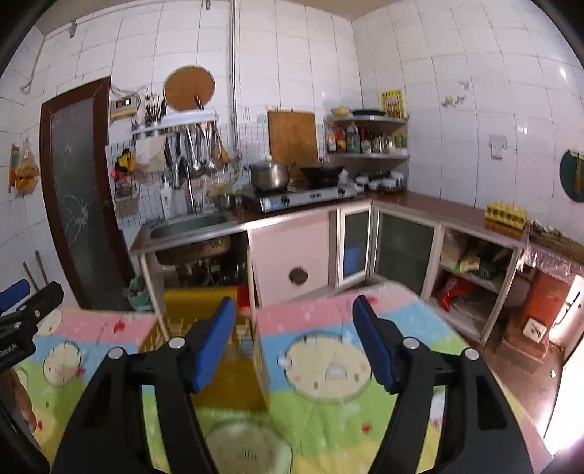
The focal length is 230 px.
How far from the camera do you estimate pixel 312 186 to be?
4.910ft

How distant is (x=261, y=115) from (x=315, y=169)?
62.2cm

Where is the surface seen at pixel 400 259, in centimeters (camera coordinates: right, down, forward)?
(74.9, 14.0, 142.6)

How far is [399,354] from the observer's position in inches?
2.78

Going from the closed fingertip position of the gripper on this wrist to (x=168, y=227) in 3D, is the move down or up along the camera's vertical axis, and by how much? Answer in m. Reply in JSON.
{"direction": "up", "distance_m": 0.107}

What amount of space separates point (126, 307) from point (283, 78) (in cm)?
224.3

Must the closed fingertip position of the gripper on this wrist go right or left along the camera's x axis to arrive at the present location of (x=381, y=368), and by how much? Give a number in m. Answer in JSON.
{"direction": "right", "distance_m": 0.033}

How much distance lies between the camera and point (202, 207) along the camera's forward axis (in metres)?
1.456

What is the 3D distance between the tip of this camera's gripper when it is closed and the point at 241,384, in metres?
0.167

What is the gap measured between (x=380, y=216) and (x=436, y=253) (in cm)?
49.5

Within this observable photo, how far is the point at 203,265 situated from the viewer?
55.96 inches

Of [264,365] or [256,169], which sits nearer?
[264,365]

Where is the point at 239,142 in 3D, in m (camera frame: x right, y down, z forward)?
(-0.390, -0.708, 1.507)

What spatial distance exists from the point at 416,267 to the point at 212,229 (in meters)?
1.254

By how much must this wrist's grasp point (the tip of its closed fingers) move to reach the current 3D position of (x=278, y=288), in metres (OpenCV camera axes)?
(-0.091, 0.273, 1.267)

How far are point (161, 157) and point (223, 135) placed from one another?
468mm

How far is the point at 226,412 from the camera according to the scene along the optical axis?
9.39 inches

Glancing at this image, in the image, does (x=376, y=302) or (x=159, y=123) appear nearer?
(x=376, y=302)

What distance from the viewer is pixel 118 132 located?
103.7cm

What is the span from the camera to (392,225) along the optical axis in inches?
55.97

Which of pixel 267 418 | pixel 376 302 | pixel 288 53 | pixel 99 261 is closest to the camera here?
pixel 267 418

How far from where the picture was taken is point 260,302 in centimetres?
133.5

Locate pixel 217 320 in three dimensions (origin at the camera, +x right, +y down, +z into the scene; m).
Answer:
(-0.034, 0.037, 0.094)

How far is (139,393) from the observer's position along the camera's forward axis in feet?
0.181

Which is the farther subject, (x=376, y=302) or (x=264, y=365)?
(x=376, y=302)

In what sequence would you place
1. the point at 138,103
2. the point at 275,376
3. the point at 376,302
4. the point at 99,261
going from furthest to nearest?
the point at 99,261, the point at 138,103, the point at 376,302, the point at 275,376

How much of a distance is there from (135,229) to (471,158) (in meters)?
2.490
